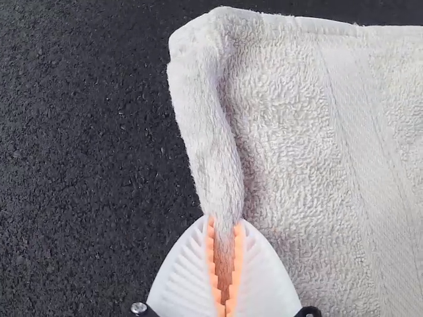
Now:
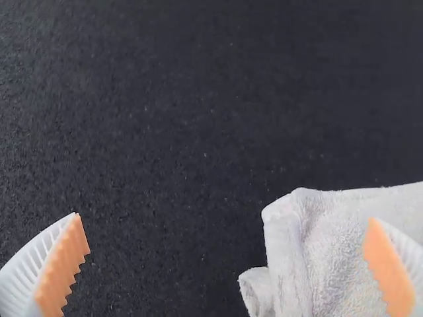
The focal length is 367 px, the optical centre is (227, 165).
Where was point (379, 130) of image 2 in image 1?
out of view
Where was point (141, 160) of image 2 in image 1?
out of view
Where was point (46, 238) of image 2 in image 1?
on the gripper
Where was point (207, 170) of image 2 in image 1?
out of view
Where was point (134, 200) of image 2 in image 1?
out of view
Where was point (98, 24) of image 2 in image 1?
out of view
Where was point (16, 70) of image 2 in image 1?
out of view
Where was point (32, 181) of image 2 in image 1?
out of view
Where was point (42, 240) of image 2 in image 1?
on the gripper
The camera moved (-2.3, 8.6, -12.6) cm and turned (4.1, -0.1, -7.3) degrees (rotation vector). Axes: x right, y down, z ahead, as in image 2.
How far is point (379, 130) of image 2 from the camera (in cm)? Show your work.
Same point in image 1: out of view, so can't triangulate
Depth by eye ≈ 23.6 cm
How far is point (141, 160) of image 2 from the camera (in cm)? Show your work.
Same point in image 1: out of view, so can't triangulate
Depth by eye ≈ 20.9 cm
